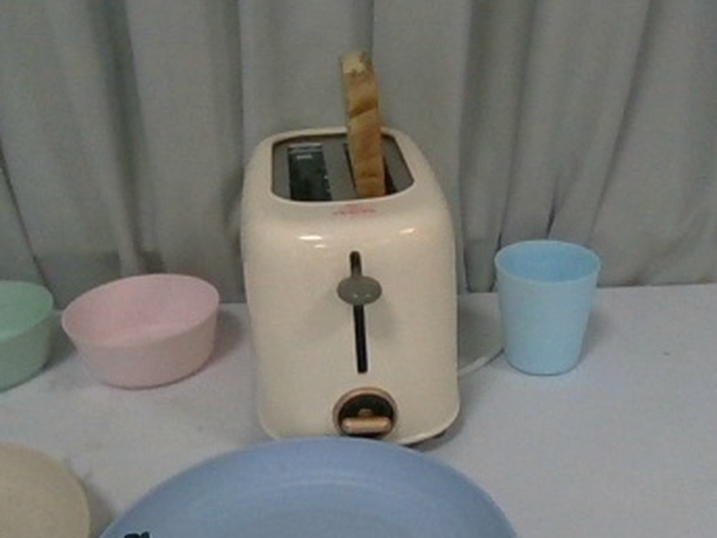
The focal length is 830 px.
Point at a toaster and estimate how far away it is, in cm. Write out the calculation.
Location: (346, 271)
Edge pixels: (247, 289), (454, 284)
Apparent size = sqrt((454 - 247)^2 + (289 - 284)^2) = 207 px
Real size ≈ 12.3 cm
Depth = focal length * real size / apparent size = 830 * 12.3 / 207 = 49.3 cm
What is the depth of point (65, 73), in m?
0.60
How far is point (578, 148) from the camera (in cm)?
66.0
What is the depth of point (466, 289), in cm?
73.9
